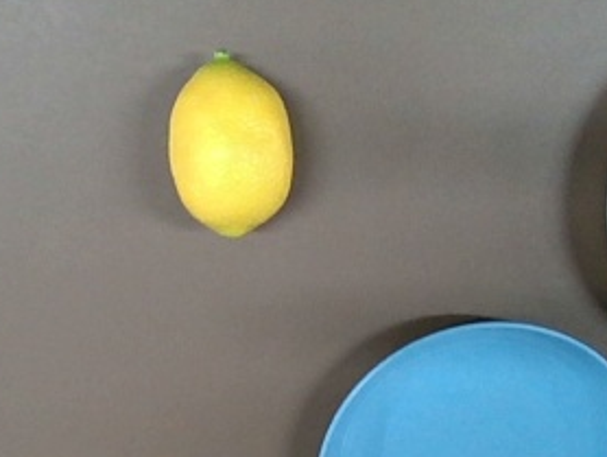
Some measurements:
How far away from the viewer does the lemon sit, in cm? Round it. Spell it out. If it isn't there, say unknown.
forty-two centimetres

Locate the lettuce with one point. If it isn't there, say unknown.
unknown

